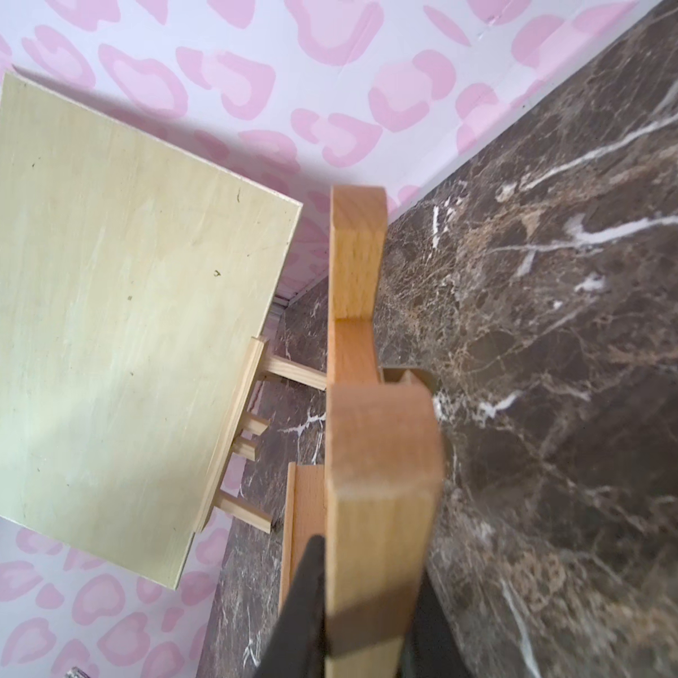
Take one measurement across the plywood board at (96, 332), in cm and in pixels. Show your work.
Physical size ≈ 44.1 cm
Opposite edges: (38, 531), (154, 137)
Apparent size = √((154 − 38)² + (531 − 137)²) = 411 px
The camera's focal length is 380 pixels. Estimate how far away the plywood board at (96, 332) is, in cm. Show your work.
Depth = focal length × physical size ÷ apparent size = 380 × 44.1 ÷ 411 = 40.8 cm
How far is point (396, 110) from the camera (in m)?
0.303
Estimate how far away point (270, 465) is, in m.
0.521
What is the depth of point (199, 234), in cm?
36.6
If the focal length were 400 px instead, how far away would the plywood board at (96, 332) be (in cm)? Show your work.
Depth = focal length × physical size ÷ apparent size = 400 × 44.1 ÷ 411 = 42.9 cm
